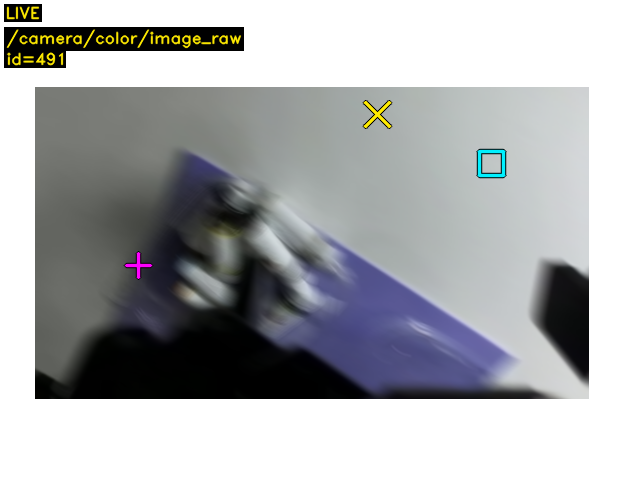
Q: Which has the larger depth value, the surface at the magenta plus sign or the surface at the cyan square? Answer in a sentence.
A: The surface at the magenta plus sign lies farther out.
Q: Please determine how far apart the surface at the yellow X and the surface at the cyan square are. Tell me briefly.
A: About 9.2cm.
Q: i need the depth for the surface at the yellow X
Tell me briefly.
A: 38.4cm from the camera.
